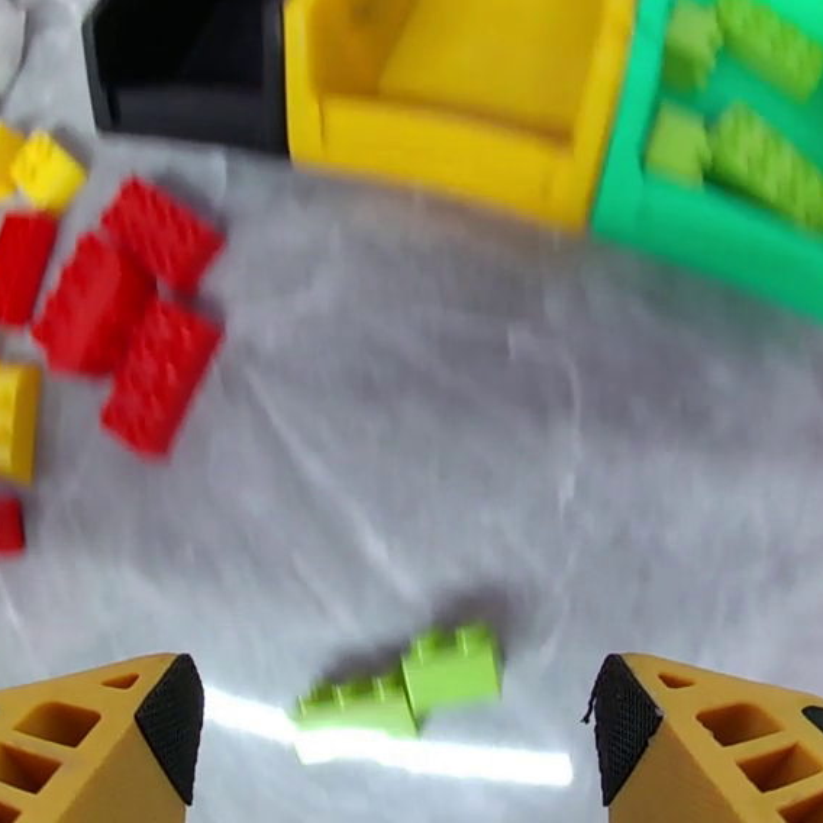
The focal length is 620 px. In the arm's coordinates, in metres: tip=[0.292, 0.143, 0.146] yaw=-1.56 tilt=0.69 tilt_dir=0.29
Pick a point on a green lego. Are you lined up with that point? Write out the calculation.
Green lego: at (765, 41)
Where the gripper would land if lowered straight down: (478, 579)
Offset right in the picture ≈ 0.152 m
Offset up in the picture ≈ 0.224 m
Picture right, in the arm's axes = (cos(yaw), sin(yaw)) = (cos(-1.56), sin(-1.56)) = (0.011, -1.000)
Picture up, in the arm's axes = (-sin(yaw), cos(yaw)) = (1.000, 0.011)
Move = offset right · picture right + offset up · picture up = 0.152 · (0.011, -1.000) + 0.224 · (1.000, 0.011) = (0.226, -0.150) m
New position = tip + move = (0.292, 0.143) + (0.226, -0.150) = (0.518, -0.007) m
Distance to move = √(0.226² + (-0.150)²) = 0.271 m
Lined up (within 0.02 m)? 0.271 ≥ 0.02, so no
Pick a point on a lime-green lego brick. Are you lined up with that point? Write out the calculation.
Lime-green lego brick: at (446, 668)
Where the gripper would land if lowered straight down: (478, 579)
Offset right in the picture ≈ -0.007 m
Offset up in the picture ≈ -0.028 m
Picture right, in the arm's axes = (cos(yaw), sin(yaw)) = (cos(-1.56), sin(-1.56)) = (0.011, -1.000)
Picture up, in the arm's axes = (-sin(yaw), cos(yaw)) = (1.000, 0.011)
Move = offset right · picture right + offset up · picture up = -0.007 · (0.011, -1.000) + (-0.028) · (1.000, 0.011) = (-0.028, 0.007) m
New position = tip + move = (0.292, 0.143) + (-0.028, 0.007) = (0.264, 0.150) m
Distance to move = √((-0.028)² + 0.007²) = 0.029 m
Lined up (within 0.02 m)? 0.029 ≥ 0.02, so no
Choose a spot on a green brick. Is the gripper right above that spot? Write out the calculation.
Green brick: at (675, 148)
Where the gripper would land if lowered straight down: (478, 579)
Offset right in the picture ≈ 0.084 m
Offset up in the picture ≈ 0.151 m
Picture right, in the arm's axes = (cos(yaw), sin(yaw)) = (cos(-1.56), sin(-1.56)) = (0.011, -1.000)
Picture up, in the arm's axes = (-sin(yaw), cos(yaw)) = (1.000, 0.011)
Move = offset right · picture right + offset up · picture up = 0.084 · (0.011, -1.000) + 0.151 · (1.000, 0.011) = (0.152, -0.082) m
New position = tip + move = (0.292, 0.143) + (0.152, -0.082) = (0.444, 0.061) m
Distance to move = √(0.152² + (-0.082)²) = 0.173 m
Lined up (within 0.02 m)? 0.173 ≥ 0.02, so no
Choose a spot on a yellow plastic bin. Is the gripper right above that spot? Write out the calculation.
Yellow plastic bin: at (455, 68)
Where the gripper would land if lowered straight down: (478, 579)
Offset right in the picture ≈ 0.000 m
Offset up in the picture ≈ 0.222 m
Picture right, in the arm's axes = (cos(yaw), sin(yaw)) = (cos(-1.56), sin(-1.56)) = (0.011, -1.000)
Picture up, in the arm's axes = (-sin(yaw), cos(yaw)) = (1.000, 0.011)
Move = offset right · picture right + offset up · picture up = 0.000 · (0.011, -1.000) + 0.222 · (1.000, 0.011) = (0.222, 0.002) m
New position = tip + move = (0.292, 0.143) + (0.222, 0.002) = (0.514, 0.145) m
Distance to move = √(0.222² + 0.002²) = 0.222 m
Lined up (within 0.02 m)? 0.222 ≥ 0.02, so no
